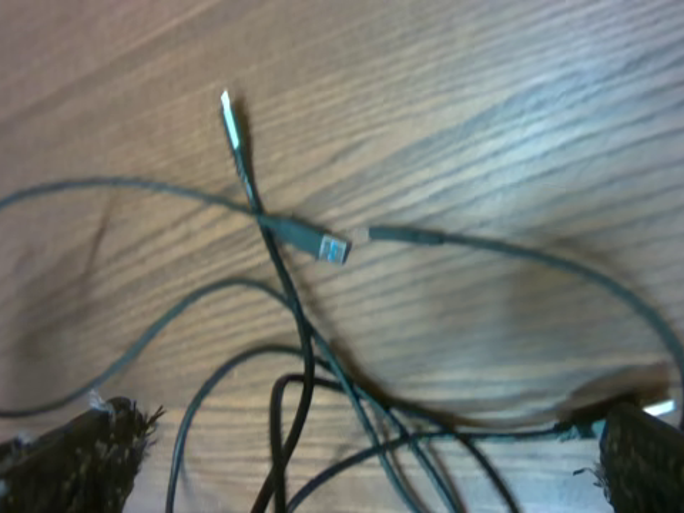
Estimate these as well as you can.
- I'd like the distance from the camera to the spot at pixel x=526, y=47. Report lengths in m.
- The depth is 0.190m.
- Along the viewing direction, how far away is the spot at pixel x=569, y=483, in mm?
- It's roughly 201mm from the lens.
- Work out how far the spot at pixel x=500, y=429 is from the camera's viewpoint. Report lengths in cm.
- About 21.2cm from the camera.
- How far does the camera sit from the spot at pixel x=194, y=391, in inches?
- Roughly 11.4in.
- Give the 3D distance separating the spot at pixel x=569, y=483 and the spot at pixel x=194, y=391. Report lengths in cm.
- The distance is about 21.3cm.
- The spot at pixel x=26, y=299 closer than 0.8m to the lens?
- yes
